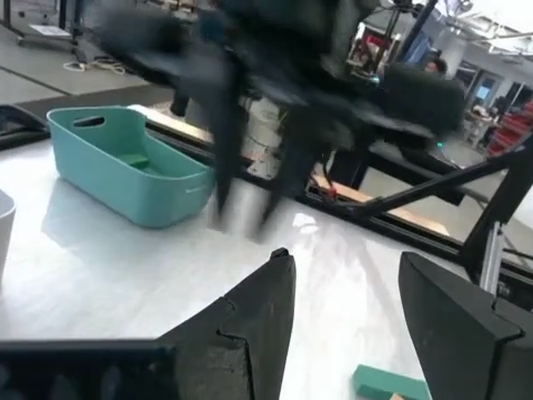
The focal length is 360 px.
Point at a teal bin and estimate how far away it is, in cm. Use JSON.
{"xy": [117, 162], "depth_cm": 41.0}
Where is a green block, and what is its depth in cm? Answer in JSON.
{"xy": [378, 383], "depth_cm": 33.6}
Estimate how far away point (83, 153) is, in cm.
42.4
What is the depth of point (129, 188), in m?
0.417
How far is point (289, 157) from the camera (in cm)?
19.2
